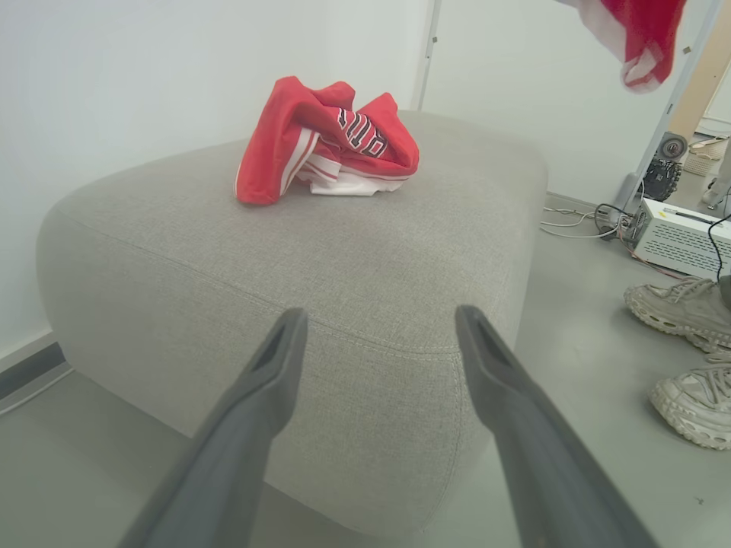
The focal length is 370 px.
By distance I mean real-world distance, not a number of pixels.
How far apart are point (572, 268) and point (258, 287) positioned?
41.22 inches

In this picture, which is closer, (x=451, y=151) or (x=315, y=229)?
(x=315, y=229)

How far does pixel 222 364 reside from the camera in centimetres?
34.8

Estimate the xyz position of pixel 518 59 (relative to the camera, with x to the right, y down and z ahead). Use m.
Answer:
(0.555, -0.777, 1.320)

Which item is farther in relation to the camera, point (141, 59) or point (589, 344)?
point (589, 344)

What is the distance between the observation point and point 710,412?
0.572 m

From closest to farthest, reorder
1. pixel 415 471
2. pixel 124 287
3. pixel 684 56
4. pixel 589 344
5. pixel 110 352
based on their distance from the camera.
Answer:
pixel 415 471, pixel 124 287, pixel 110 352, pixel 589 344, pixel 684 56

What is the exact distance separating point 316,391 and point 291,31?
0.900 m

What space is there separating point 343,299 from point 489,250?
195mm

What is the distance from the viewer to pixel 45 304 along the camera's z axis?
0.476m

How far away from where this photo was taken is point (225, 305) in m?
0.340

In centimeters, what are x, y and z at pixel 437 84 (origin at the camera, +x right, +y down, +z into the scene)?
(29.5, -76.8, 151.1)

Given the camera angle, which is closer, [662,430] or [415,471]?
[415,471]

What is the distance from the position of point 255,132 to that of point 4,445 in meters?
0.582

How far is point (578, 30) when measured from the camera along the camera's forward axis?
1174 mm

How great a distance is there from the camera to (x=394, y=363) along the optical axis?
11.67 inches

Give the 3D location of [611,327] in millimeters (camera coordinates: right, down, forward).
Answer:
(605, 131, 861)

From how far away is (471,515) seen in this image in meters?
0.506

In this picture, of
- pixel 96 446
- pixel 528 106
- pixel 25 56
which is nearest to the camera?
pixel 25 56

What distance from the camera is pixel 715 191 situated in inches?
65.19

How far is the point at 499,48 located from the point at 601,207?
694 mm

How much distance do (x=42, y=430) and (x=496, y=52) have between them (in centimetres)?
163.8

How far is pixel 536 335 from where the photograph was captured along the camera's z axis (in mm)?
817
